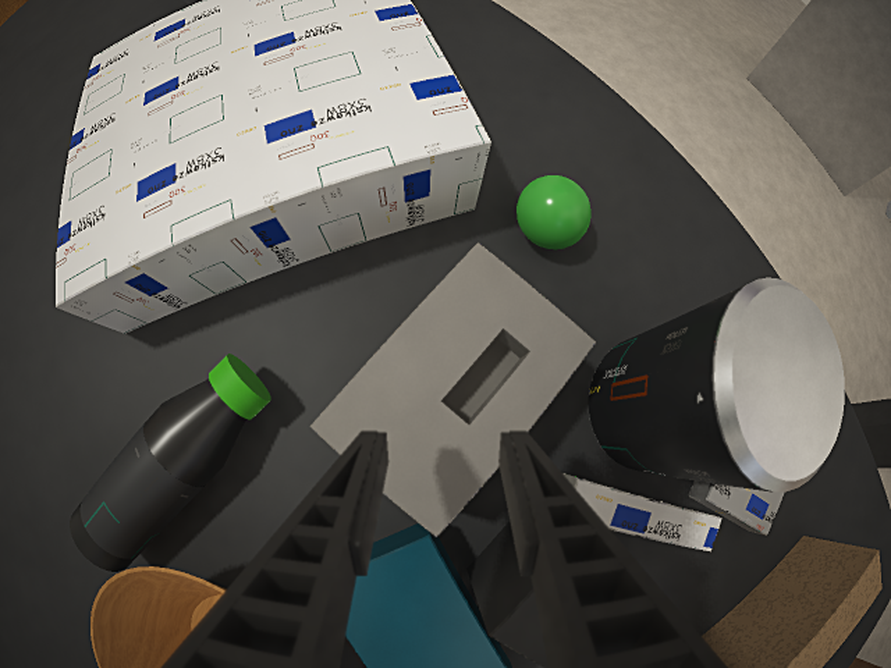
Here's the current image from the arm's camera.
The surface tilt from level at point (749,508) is 0°.
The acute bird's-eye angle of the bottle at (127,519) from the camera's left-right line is 44°.
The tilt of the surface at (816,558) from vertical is 0°.
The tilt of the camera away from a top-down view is 13°.
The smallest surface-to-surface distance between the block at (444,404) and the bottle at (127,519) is 0.033 metres.
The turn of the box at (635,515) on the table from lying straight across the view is 20°.
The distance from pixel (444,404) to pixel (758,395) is 0.112 metres.
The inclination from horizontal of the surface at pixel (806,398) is 0°.
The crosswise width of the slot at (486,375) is 0.013 metres.
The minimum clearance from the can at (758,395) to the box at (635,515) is 0.012 metres.
